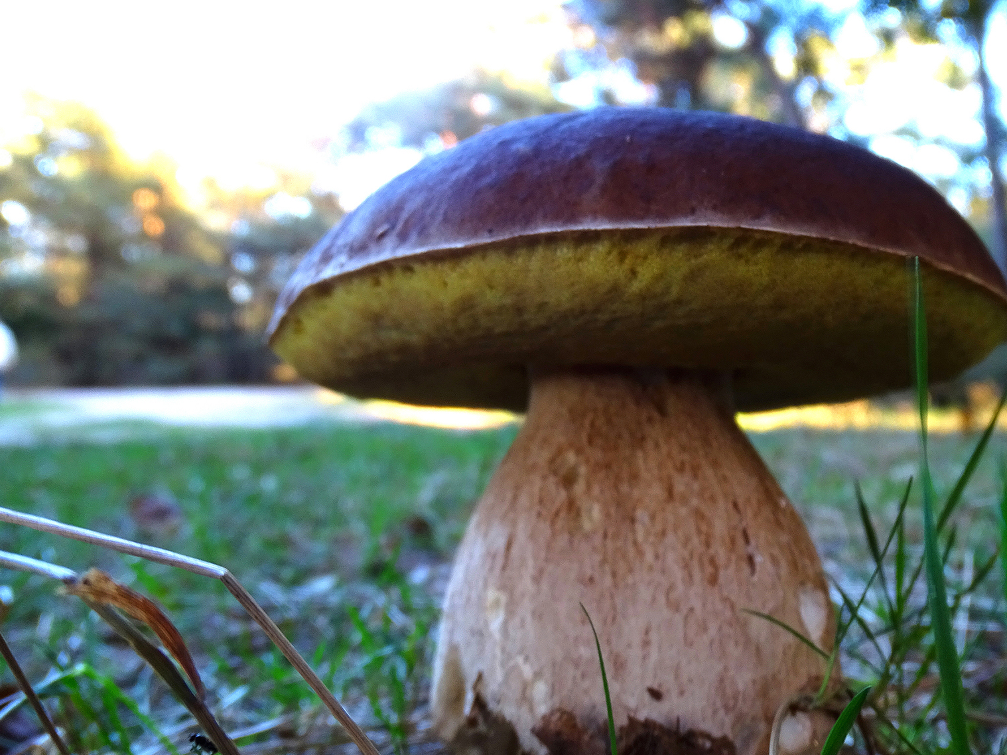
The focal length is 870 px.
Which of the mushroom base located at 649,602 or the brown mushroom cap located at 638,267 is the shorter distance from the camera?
brown mushroom cap
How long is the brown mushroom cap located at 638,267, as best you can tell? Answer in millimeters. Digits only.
128
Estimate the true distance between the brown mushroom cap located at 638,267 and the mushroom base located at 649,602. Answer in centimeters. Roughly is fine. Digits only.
7
